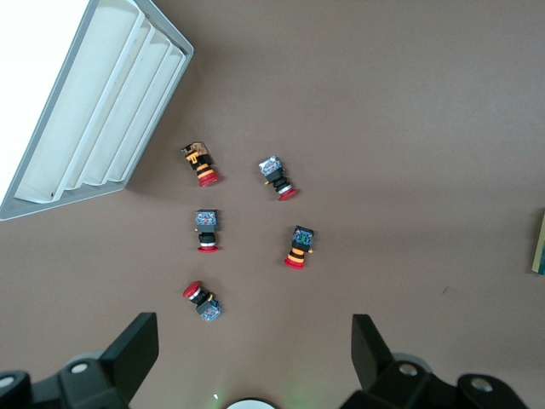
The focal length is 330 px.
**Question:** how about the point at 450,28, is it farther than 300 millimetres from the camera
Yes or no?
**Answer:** yes

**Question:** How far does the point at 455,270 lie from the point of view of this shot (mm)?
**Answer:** 636 millimetres

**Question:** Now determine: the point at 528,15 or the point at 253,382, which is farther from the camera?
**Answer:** the point at 253,382

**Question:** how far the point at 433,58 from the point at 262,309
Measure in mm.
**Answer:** 559 millimetres

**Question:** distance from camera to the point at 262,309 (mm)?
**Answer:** 661 millimetres

